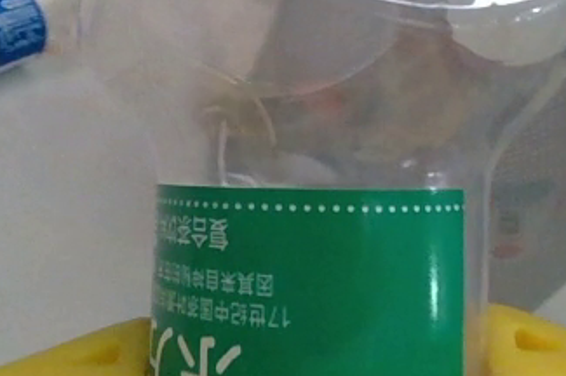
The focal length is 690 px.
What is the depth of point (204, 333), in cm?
6.7
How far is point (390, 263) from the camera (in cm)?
6.7
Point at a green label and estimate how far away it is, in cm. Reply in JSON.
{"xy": [305, 354], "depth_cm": 6.4}
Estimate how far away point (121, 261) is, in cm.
38.0
